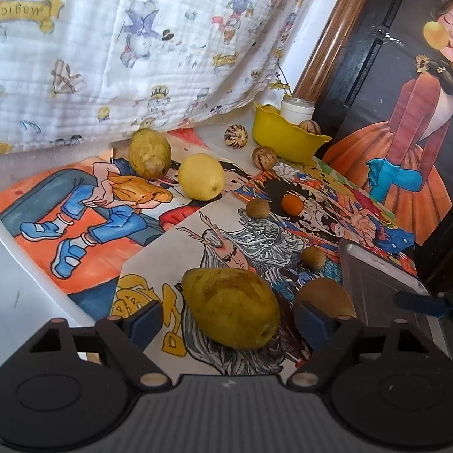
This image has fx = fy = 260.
If the photo is rotated 180 degrees, on which side of the white jar does the yellow lemon appear, left or right?
Right
If I flick the white jar sideways toward whichever left-or-right border of the image is closest, does it go right or left?
Right
Bucketing x into two bins where bin 0 is the right half, which does the part of the printed cloth located at (88, 70) fall in, column 0 or column 1?
Column 1
In image pixels, stepping by dx = x of the small orange fruit located at (292, 204) minus x of the yellow lemon moves you which way, left or right?
Right
Which would a lidar pulse from the camera bounce back from later: the yellow lemon or the white jar?
The white jar
